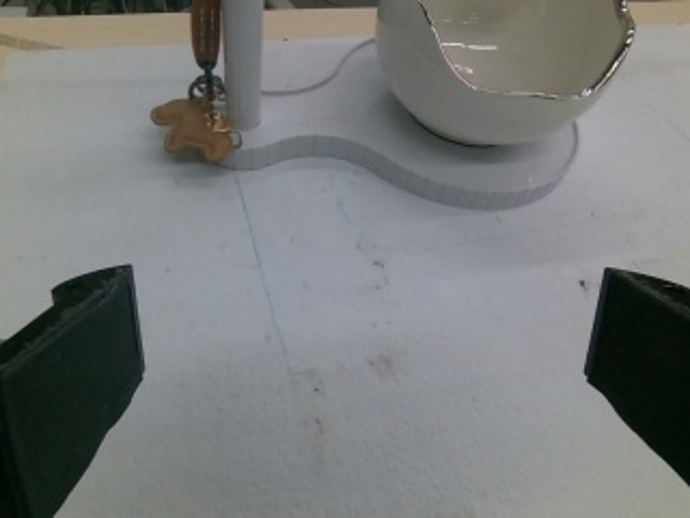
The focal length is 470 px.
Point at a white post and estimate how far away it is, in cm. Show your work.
Position in the image: (242, 83)
Opposite edges: (225, 65), (259, 65)
Size in the image = 259 − 225 = 34 px
Actual size ≈ 1.8 cm
Depth = focal length × actual size / size in the image = 470 × 1.8 / 34 = 24.9 cm
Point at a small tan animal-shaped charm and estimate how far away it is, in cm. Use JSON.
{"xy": [201, 130], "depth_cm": 25.9}
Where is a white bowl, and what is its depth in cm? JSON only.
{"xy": [499, 65], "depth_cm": 30.2}
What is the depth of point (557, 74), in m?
0.279
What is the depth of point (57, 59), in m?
0.313
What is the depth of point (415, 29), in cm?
23.3
